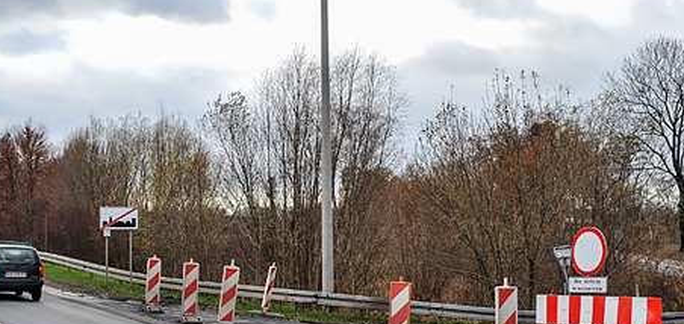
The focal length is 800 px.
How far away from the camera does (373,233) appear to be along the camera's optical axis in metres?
25.8

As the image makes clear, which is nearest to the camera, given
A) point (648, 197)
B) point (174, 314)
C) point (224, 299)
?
point (224, 299)

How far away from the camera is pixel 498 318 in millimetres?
9873

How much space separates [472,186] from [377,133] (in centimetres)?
539

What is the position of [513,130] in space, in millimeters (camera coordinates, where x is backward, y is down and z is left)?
(-21799, -823, -4599)

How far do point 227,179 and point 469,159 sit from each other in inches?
364

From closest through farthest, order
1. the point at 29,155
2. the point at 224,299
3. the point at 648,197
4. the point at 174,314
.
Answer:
the point at 224,299 → the point at 174,314 → the point at 648,197 → the point at 29,155

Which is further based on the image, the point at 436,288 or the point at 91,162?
the point at 91,162

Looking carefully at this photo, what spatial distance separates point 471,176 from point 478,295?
12.5ft

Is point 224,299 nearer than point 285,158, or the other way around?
point 224,299

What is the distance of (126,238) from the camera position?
39659mm

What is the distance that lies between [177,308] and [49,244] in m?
34.1

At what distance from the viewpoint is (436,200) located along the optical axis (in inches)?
887

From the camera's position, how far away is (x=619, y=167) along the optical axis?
2427 centimetres

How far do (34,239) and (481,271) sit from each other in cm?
4434

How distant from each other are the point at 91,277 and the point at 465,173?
18737mm

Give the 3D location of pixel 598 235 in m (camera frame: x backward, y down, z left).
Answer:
(-11.94, 1.09, -3.77)

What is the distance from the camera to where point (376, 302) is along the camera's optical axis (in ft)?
63.1

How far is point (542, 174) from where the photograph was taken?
21355 millimetres

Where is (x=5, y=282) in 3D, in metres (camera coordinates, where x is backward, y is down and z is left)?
(-21.97, 3.38, 9.48)

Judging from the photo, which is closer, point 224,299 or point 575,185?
point 224,299

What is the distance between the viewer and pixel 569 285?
40.4ft

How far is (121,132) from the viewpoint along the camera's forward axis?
167 feet
